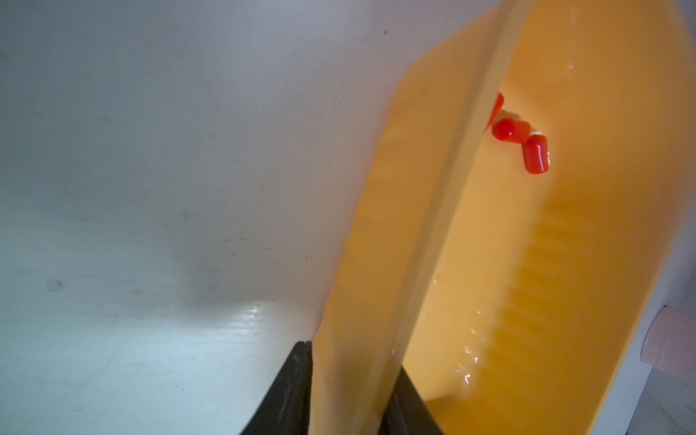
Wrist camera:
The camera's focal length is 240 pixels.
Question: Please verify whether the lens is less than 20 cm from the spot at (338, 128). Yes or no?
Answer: yes

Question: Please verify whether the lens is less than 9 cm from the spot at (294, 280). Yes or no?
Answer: no

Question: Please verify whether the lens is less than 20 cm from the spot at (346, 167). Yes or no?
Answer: yes

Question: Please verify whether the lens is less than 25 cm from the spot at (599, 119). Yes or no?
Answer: yes

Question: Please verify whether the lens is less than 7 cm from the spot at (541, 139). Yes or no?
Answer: no

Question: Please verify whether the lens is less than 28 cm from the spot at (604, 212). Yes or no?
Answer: yes

